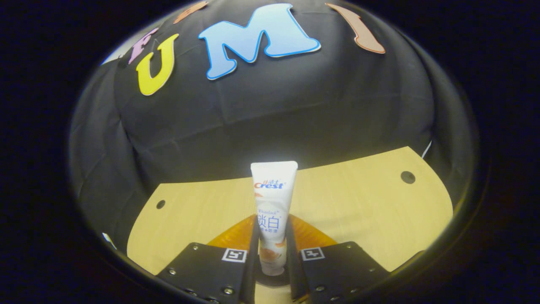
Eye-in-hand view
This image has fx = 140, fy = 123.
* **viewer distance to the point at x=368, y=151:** 37.4 centimeters.
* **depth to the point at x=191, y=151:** 49.2 centimeters.
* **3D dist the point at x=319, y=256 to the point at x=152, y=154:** 82.7 centimeters.
